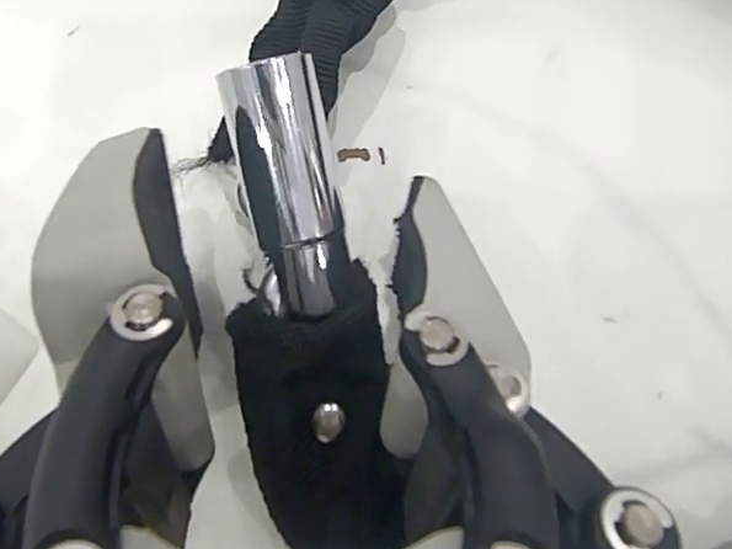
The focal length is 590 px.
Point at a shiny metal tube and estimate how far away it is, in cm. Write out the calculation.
Pixel: (277, 124)
Edge pixels: (261, 61), (321, 316)
Apparent size = √((321 - 261)² + (316 - 61)²) = 262 px
Real size ≈ 4.8 cm
Depth = focal length · real size / apparent size = 590 · 4.8 / 262 = 10.8 cm
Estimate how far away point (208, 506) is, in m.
0.123
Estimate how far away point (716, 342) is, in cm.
12.2
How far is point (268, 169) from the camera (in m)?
0.110
